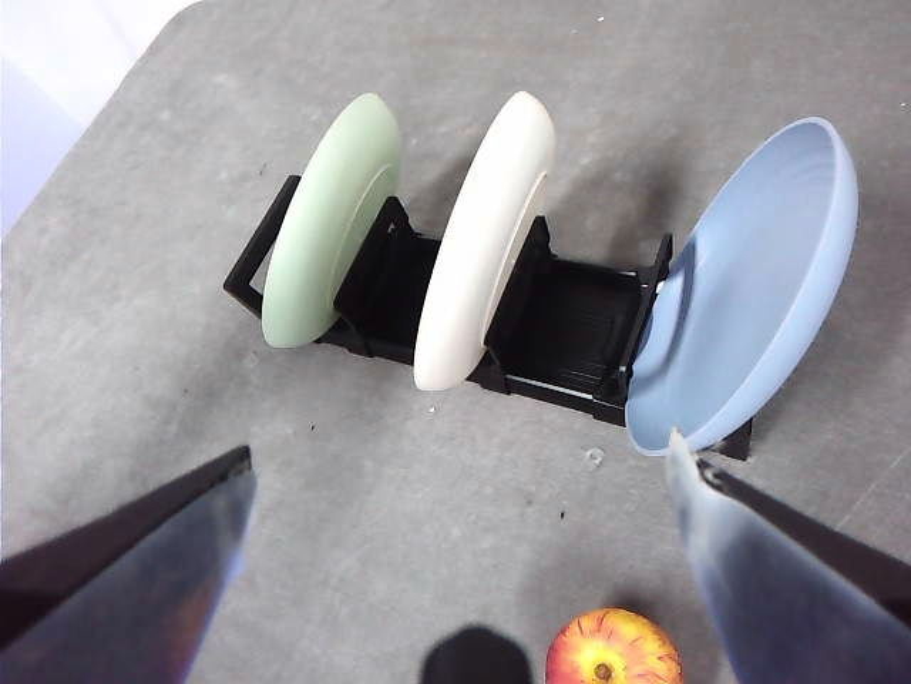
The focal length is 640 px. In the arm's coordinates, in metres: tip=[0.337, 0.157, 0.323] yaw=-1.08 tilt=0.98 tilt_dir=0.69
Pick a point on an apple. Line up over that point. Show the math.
Apple: at (611, 647)
Where the gripper would land: (598, 641)
Offset right in the image ≈ 0.007 m
Offset up in the image ≈ -0.002 m
Image right, in the arm's axes = (cos(yaw), sin(yaw)) = (cos(-1.08), sin(-1.08)) = (0.471, -0.882)
Image up, in the arm's axes = (-sin(yaw), cos(yaw)) = (0.882, 0.471)
Move = offset right × image right + offset up × image up = 0.007 × (0.471, -0.882) + (-0.002) × (0.882, 0.471) = (0.002, -0.007) m
Target = tip + move = (0.337, 0.157) + (0.002, -0.007) = (0.339, 0.150) m
Length of the move = √(0.002² + (-0.007)²) = 0.007 m
Lined up to begin with (within 0.02 m)? 0.007 < 0.02, so yes
